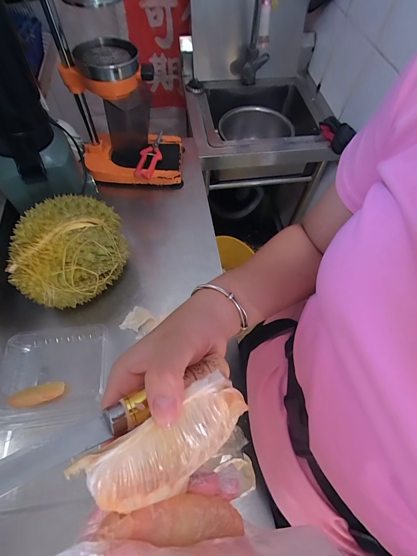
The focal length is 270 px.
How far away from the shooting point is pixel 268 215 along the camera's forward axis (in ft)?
4.696

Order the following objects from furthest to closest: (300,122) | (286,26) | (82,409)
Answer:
(300,122) → (286,26) → (82,409)

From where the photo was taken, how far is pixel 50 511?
1.281 feet

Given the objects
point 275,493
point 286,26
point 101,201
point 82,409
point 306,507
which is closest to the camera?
point 306,507

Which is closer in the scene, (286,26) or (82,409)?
(82,409)

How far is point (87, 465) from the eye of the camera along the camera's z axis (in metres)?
0.131

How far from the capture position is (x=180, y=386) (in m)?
0.154

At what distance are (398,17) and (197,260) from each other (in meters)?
0.822

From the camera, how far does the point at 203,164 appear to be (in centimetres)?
84.4

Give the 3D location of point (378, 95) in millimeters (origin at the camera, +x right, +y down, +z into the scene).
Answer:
(513, -553, 818)

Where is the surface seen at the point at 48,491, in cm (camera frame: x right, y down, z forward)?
(-23.6, 31.6, 40.0)

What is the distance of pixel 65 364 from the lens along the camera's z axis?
486mm

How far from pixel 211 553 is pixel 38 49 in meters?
0.890

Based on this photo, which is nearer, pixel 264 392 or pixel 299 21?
pixel 264 392

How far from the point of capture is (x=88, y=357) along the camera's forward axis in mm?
490

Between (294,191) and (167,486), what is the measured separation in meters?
1.390

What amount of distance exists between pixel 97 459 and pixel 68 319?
0.453 metres

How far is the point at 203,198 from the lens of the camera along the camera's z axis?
733 mm

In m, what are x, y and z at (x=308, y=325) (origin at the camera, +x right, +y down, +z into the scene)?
(0.102, 0.048, 0.277)

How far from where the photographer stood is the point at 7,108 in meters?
0.405

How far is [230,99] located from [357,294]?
1.100 meters

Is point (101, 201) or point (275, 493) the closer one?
point (275, 493)

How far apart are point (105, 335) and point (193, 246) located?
10.67 inches
